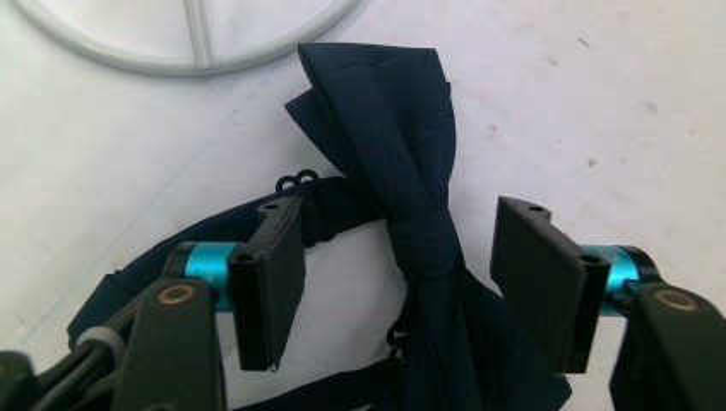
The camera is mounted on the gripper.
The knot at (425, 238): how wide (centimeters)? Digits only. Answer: 1.6
